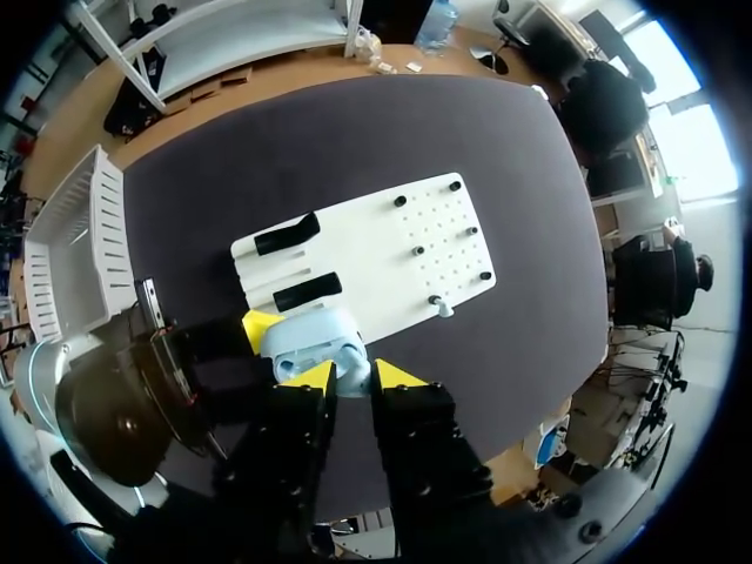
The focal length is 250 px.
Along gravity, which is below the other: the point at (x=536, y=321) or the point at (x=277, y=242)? The point at (x=536, y=321) is lower.
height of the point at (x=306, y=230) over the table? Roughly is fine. It's 4 cm up.
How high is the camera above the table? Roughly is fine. It's 28 cm up.
